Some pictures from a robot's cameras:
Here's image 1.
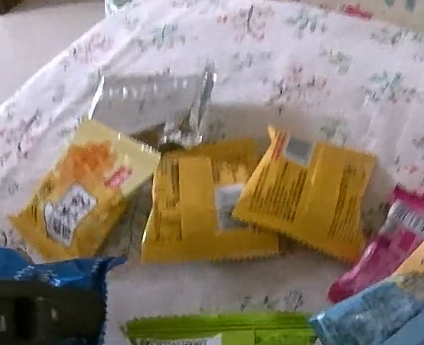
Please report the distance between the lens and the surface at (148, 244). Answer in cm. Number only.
22.3
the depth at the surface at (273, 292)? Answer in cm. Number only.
21.7
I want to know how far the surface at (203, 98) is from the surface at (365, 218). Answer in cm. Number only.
12.3
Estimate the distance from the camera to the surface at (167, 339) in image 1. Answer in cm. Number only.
12.9
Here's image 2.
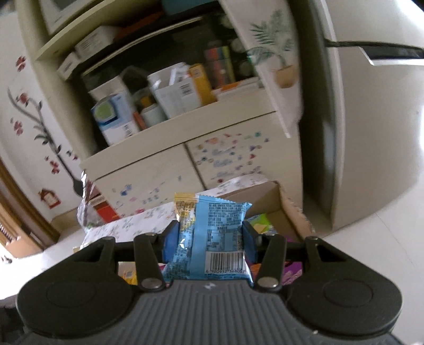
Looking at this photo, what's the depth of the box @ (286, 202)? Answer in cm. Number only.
32.2
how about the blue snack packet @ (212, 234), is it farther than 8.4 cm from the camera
Yes.
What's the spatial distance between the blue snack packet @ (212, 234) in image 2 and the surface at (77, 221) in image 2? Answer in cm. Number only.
137.7
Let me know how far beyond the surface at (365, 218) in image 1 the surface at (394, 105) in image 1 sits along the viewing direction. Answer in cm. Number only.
6.4
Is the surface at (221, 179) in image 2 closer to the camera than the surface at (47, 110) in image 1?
No.
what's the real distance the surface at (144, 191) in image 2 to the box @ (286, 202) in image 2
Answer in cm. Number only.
33.9
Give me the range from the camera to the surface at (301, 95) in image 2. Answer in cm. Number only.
39.2
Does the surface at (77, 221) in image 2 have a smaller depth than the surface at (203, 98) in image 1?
No.
